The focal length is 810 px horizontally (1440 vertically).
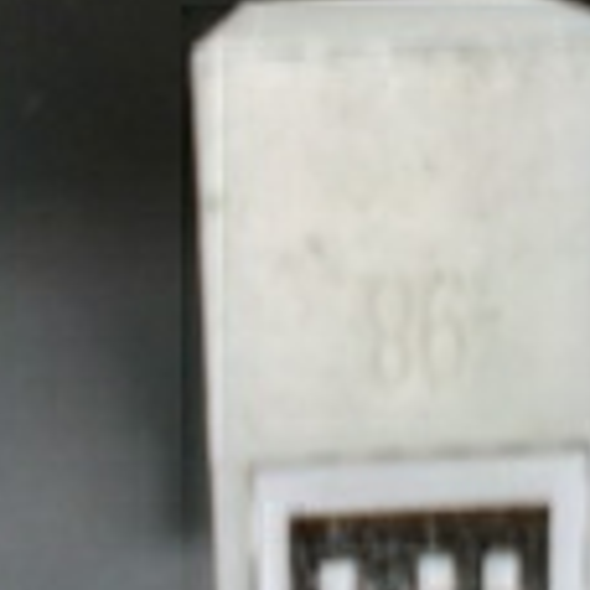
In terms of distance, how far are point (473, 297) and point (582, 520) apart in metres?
0.013

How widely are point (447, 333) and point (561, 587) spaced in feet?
0.046

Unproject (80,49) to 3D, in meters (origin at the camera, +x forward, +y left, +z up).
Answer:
(0.090, 0.023, 0.015)

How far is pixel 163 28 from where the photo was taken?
9.0 centimetres

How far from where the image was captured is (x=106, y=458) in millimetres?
99

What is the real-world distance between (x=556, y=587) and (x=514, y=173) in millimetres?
18

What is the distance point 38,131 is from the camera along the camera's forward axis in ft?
0.302

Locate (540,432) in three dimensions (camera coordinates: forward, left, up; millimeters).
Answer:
(57, -17, -5)

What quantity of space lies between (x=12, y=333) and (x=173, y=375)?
1.8 cm

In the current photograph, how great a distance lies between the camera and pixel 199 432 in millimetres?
99

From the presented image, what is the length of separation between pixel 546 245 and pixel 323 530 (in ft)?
0.064

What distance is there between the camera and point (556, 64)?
0.176 ft

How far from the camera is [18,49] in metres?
0.091

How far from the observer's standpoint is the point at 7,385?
0.098 metres

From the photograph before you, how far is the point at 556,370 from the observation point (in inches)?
2.22

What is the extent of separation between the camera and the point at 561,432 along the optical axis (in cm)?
5.7

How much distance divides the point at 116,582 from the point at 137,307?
0.021 m

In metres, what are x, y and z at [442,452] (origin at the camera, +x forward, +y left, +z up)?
(0.058, -0.010, -0.006)
